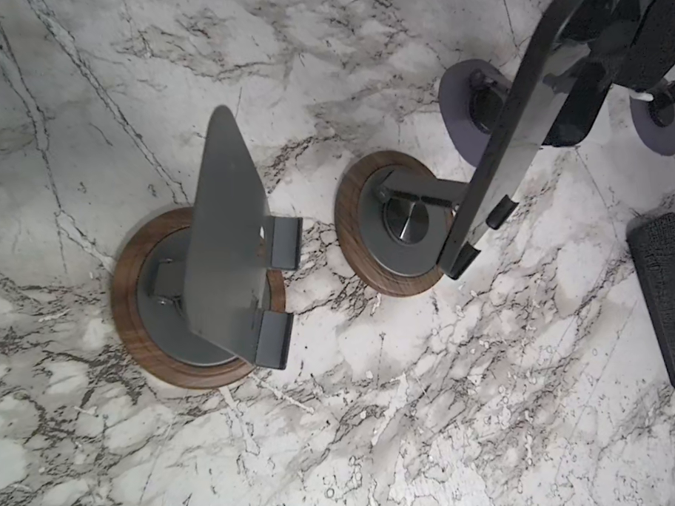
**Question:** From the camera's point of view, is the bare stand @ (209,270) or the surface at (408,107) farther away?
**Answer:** the surface at (408,107)

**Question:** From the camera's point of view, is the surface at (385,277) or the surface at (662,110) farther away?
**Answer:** the surface at (662,110)

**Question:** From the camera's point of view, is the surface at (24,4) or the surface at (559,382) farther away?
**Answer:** the surface at (559,382)

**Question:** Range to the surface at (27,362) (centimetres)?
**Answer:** roughly 22.9 centimetres

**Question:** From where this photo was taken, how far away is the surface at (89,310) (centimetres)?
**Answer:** roughly 24.6 centimetres

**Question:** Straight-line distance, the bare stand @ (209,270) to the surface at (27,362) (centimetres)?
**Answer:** roughly 14.2 centimetres

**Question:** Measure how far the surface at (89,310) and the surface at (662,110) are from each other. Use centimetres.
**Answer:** roughly 53.7 centimetres

